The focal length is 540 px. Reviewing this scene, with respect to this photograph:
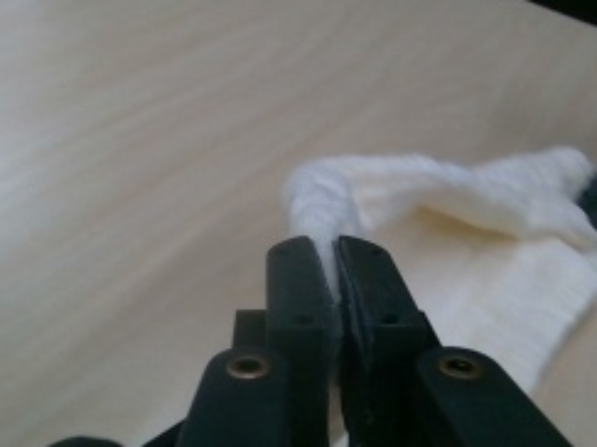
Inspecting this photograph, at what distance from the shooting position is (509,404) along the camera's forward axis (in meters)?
0.06

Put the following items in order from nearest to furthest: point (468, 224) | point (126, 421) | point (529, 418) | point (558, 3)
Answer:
point (529, 418), point (126, 421), point (468, 224), point (558, 3)

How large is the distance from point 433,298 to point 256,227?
0.08 metres

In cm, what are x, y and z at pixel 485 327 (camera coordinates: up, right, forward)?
(-4.2, 7.5, 21.7)

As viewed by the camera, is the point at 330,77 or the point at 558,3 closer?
the point at 330,77

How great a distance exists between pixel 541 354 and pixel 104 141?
0.22 m

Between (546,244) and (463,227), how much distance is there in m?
0.04

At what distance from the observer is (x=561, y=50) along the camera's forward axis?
443mm

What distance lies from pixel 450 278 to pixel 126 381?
0.461ft

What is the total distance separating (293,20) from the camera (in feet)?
1.34

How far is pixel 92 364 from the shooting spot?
7.12 inches

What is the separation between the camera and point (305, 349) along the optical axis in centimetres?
7.6

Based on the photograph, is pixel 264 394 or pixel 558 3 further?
pixel 558 3

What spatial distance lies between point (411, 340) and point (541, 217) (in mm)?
206

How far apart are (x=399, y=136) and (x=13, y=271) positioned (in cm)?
21.6

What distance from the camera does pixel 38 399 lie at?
0.555ft

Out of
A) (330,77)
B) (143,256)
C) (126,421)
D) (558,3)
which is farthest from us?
(558,3)

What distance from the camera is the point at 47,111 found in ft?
0.92

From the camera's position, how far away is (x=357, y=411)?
80mm

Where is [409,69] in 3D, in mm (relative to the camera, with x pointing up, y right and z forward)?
(106, 76, 377)

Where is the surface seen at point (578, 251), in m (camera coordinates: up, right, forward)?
(-0.014, 0.133, 0.259)

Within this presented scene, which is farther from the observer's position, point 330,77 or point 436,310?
point 330,77

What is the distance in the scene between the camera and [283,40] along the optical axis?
380 mm
